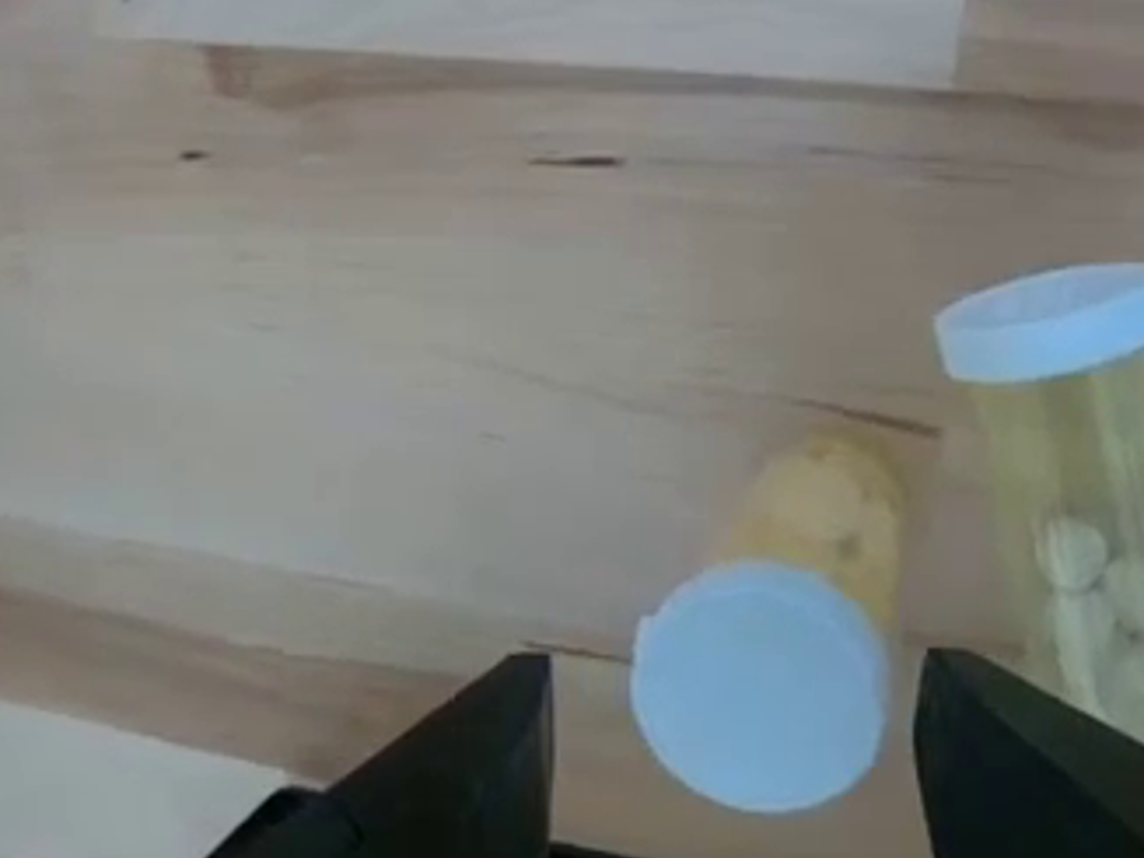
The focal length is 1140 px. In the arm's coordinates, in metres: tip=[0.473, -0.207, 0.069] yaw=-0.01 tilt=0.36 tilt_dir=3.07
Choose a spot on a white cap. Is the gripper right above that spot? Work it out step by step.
White cap: pixel (753, 646)
Spot straight below the gripper: (757, 664)
Error right in the picture ≈ -0.001 m
Error up in the picture ≈ 0.001 m
Picture right, in the arm's axes = (cos(yaw), sin(yaw)) = (cos(-0.01), sin(-0.01)) = (1.000, -0.010)
Picture up, in the arm's axes = (-sin(yaw), cos(yaw)) = (0.010, 1.000)
Move = error right * picture right + error up * picture up = -0.001 * (1.000, -0.010) + 0.001 * (0.010, 1.000) = (-0.001, 0.001) m
Goal = tip + move = (0.473, -0.207) + (-0.001, 0.001) = (0.472, -0.206) m
Length of the move = sqrt((-0.001)^2 + 0.001^2) = 0.001 m
Lined up (within 0.02 m)? 0.001 < 0.02, so yes
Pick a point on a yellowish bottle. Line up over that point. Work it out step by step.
Yellowish bottle: pixel (1051, 341)
Spot straight below the gripper: (757, 664)
Error right in the picture ≈ 0.024 m
Error up in the picture ≈ 0.027 m
Picture right, in the arm's axes = (cos(yaw), sin(yaw)) = (cos(-0.01), sin(-0.01)) = (1.000, -0.010)
Picture up, in the arm's axes = (-sin(yaw), cos(yaw)) = (0.010, 1.000)
Move = error right * picture right + error up * picture up = 0.024 * (1.000, -0.010) + 0.027 * (0.010, 1.000) = (0.024, 0.027) m
Goal = tip + move = (0.473, -0.207) + (0.024, 0.027) = (0.497, -0.180) m
Length of the move = sqrt(0.024^2 + 0.027^2) = 0.036 m
Already lined up (within 0.02 m)? 0.036 >= 0.02, so no
